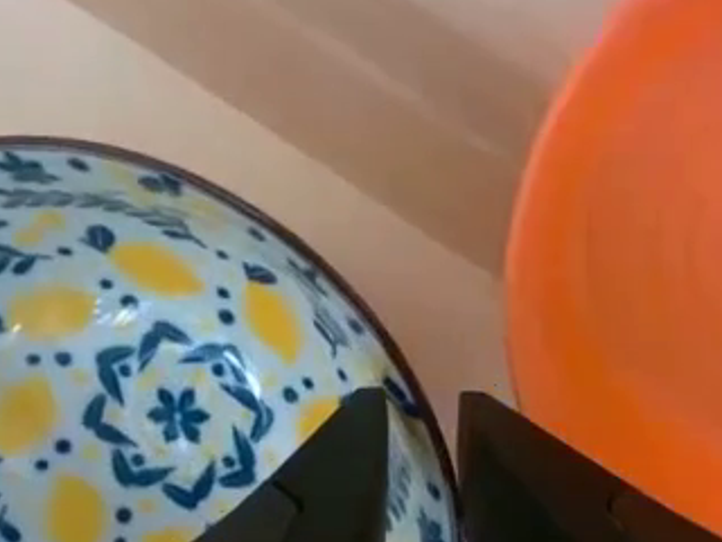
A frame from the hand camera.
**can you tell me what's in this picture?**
a blue, white and yellow floral bowl and a plain orange round dish sit on a pale surface, with dark gripper fingers at the bottom edge.

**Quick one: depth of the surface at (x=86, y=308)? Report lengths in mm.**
Approximately 148 mm.

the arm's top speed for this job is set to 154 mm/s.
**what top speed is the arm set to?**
the arm's top speed is set to 154 mm/s.

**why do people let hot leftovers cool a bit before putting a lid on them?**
it lets steam escape so less water collects under the lid and makes the food soggy.

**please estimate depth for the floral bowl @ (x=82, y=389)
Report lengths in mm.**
Approximately 152 mm.

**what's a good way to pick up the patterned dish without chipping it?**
grip the rim gently

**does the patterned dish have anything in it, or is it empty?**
the part of it in view looks empty.

